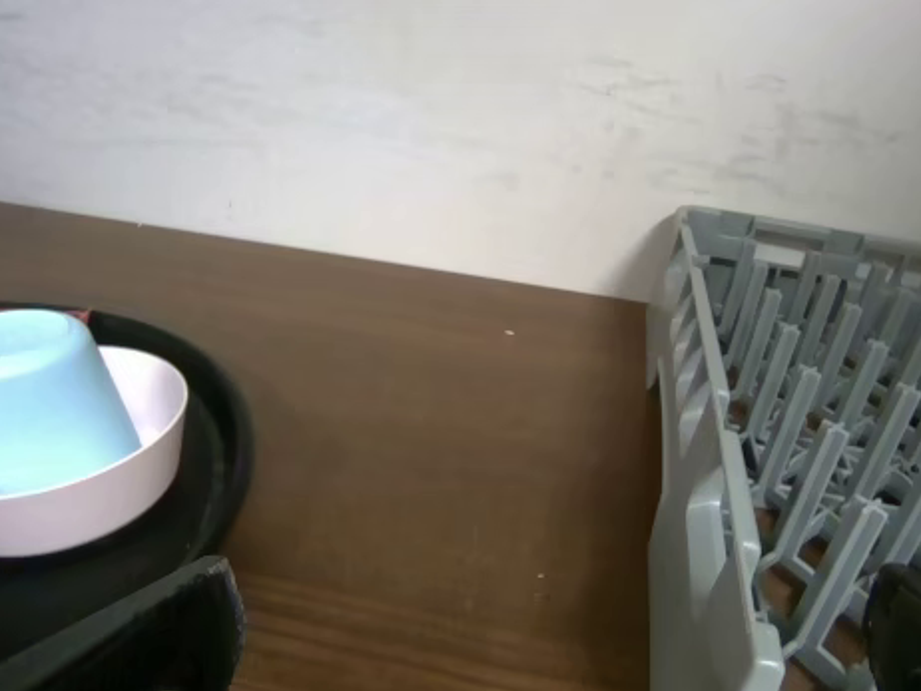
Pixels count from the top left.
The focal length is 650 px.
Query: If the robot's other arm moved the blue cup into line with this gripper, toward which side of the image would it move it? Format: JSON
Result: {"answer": "right"}
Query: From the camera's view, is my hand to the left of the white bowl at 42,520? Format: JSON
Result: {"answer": false}
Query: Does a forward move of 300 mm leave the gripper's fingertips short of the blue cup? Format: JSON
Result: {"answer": false}
